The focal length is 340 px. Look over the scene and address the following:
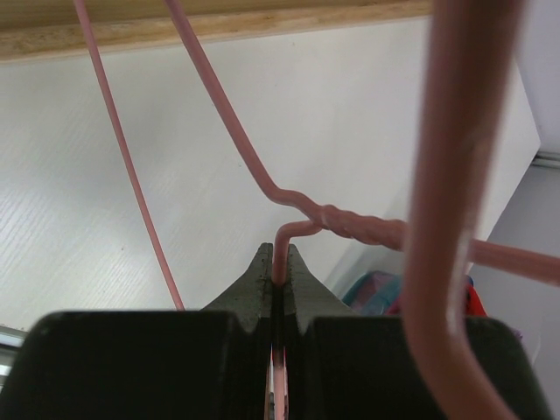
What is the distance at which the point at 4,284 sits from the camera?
27.8 centimetres

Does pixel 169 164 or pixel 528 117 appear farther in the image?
pixel 528 117

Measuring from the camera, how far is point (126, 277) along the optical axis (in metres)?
0.332

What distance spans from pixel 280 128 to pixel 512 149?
577 mm

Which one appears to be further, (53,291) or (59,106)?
(53,291)

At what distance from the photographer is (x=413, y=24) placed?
0.453 metres

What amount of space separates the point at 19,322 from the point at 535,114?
0.920 metres

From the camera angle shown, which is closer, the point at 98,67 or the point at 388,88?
the point at 98,67

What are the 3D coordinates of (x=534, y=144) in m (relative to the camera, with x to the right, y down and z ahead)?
(0.558, -0.151, 0.752)

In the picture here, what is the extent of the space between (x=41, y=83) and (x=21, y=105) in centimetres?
2.2

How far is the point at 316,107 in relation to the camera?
0.402 metres

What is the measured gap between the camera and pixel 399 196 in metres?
0.536

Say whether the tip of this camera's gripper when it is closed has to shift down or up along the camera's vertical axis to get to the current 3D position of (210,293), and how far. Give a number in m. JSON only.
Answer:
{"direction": "down", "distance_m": 0.075}

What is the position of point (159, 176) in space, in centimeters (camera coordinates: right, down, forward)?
(-11.7, -3.4, 32.4)

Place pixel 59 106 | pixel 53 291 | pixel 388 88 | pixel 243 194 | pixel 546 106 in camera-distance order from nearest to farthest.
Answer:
pixel 59 106 → pixel 53 291 → pixel 243 194 → pixel 388 88 → pixel 546 106

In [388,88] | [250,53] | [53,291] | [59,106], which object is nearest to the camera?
[59,106]

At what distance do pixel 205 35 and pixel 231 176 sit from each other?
14.3 centimetres

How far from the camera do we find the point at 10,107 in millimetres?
251

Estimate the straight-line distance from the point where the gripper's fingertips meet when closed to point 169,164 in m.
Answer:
0.217

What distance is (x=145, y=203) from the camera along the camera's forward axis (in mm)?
324

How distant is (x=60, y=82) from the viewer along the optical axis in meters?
0.263

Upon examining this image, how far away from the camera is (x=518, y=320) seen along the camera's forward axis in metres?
0.703

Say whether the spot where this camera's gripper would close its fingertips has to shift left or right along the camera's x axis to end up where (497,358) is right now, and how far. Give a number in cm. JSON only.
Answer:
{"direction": "right", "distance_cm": 2.2}

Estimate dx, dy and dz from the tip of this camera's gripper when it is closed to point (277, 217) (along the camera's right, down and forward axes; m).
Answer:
(-0.005, -0.012, 0.265)

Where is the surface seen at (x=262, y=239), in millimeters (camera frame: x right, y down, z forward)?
(-24, 32, 412)

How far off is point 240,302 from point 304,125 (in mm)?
340

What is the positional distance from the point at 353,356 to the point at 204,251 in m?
0.353
